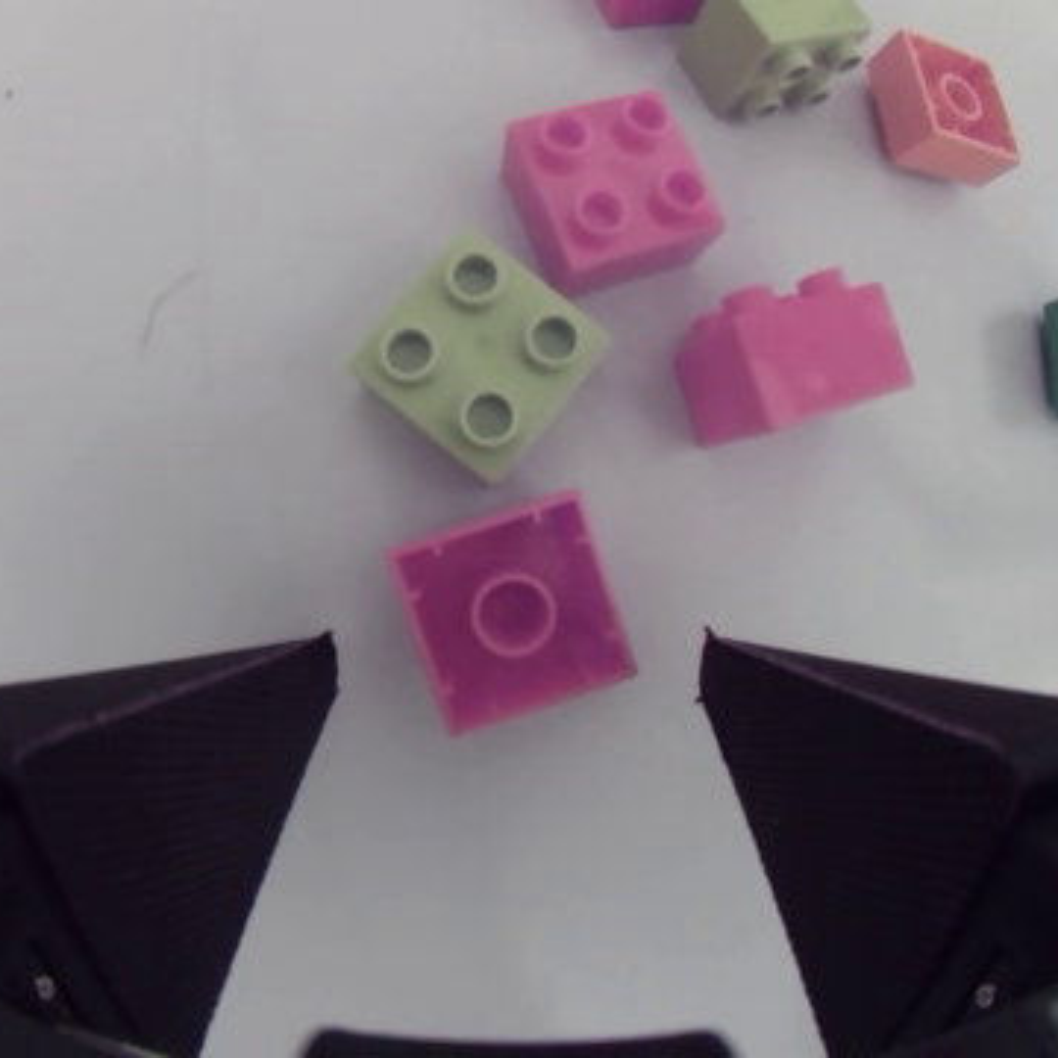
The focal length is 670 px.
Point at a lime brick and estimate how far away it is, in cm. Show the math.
Location: (477, 354)
Edges: (406, 295), (554, 416)
Size in pixels = √((554 - 406)² + (416 - 295)²) = 191 px
Real size ≈ 3.1 cm
Depth = focal length × real size / size in pixels = 670 × 3.1 / 191 = 10.9 cm
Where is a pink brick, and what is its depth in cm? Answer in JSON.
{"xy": [509, 606], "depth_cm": 10.4}
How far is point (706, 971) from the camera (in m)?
0.124
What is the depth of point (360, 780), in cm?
12.0
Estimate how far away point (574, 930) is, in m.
0.122
